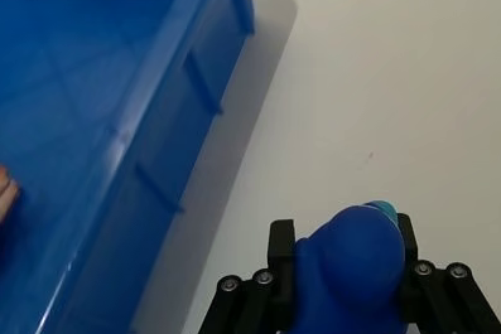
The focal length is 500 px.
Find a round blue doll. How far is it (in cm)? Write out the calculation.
Location: (346, 274)
Edges: (297, 273), (403, 271)
Span in the image = sqrt((403 - 297)**2 + (273 - 271)**2) = 106 px
True span ~ 3.2 cm
Depth = focal length * true span / span in the image = 500 * 3.2 / 106 = 15.1 cm
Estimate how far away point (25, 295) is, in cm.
12.3
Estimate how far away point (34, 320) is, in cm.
12.0
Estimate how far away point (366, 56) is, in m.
0.24
